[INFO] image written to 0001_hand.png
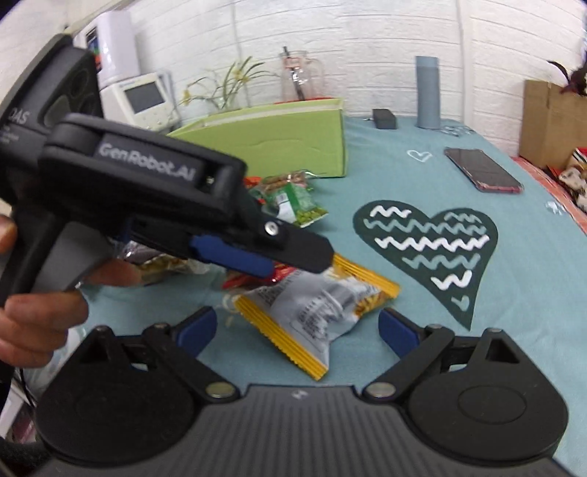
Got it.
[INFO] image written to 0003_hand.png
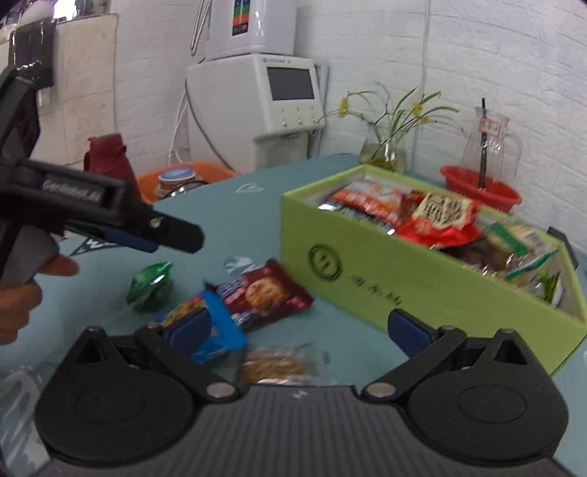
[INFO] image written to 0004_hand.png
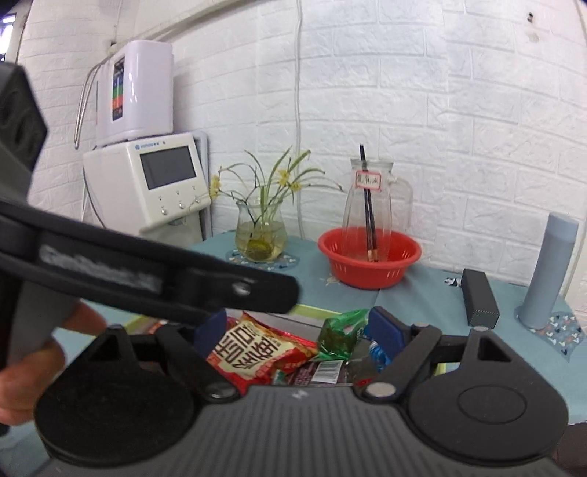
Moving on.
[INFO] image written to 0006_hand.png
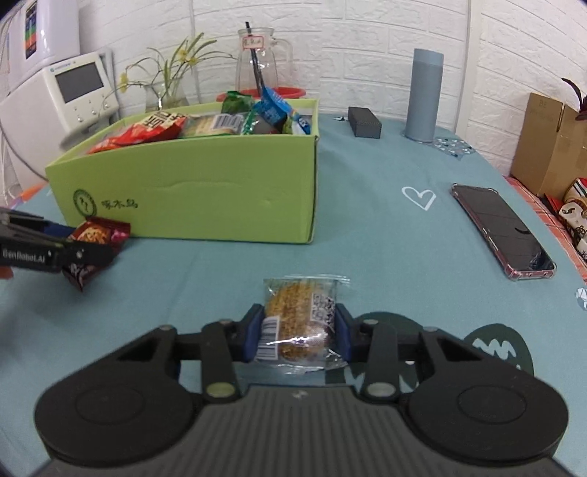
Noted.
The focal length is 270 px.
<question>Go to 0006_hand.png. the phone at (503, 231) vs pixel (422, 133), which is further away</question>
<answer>pixel (422, 133)</answer>
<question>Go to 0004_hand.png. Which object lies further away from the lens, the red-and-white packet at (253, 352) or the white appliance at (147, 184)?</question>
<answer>The white appliance is the farther one.</answer>
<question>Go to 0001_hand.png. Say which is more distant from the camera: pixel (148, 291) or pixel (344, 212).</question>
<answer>Pixel (344, 212) is the more distant one.</answer>
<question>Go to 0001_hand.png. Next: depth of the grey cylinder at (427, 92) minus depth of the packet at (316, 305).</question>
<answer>Looks like 37.2 centimeters.</answer>
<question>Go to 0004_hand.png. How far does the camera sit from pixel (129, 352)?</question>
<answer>The depth is 6.4 centimeters.</answer>
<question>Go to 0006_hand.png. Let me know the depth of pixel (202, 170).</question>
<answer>Somewhere near 18.5 centimeters.</answer>
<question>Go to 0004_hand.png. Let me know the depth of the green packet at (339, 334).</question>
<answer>Estimated at 21.3 centimeters.</answer>
